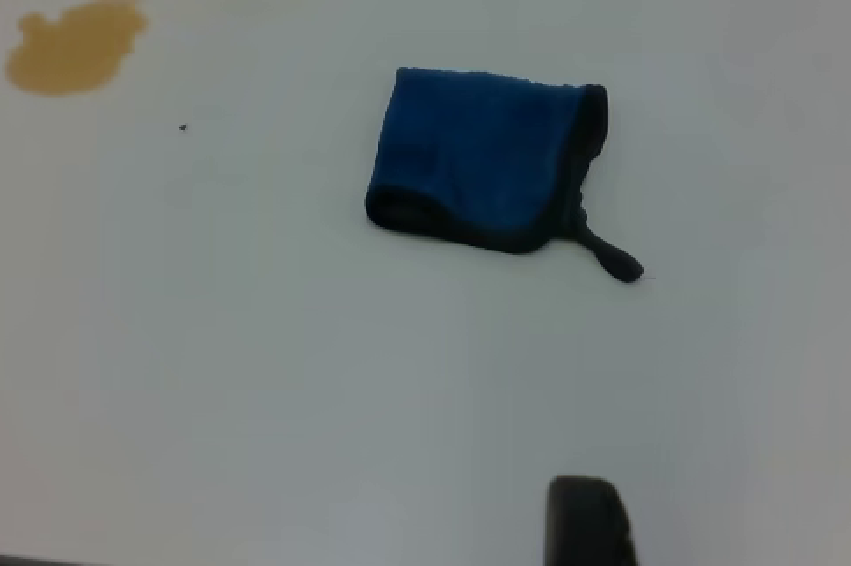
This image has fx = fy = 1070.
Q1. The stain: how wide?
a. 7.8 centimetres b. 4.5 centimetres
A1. a. 7.8 centimetres

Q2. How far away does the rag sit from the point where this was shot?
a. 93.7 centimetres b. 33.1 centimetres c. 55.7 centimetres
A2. c. 55.7 centimetres

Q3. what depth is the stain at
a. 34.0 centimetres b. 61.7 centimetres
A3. b. 61.7 centimetres

